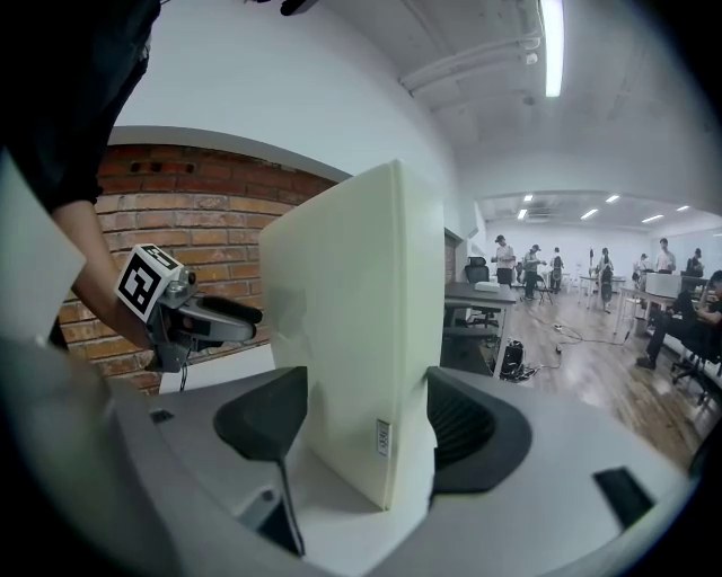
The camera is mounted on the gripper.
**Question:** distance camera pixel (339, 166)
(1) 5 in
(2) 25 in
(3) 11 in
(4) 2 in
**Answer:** 2

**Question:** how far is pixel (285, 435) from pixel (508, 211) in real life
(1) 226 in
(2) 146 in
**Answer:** 1

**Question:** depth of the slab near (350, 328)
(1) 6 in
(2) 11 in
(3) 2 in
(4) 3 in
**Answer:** 4

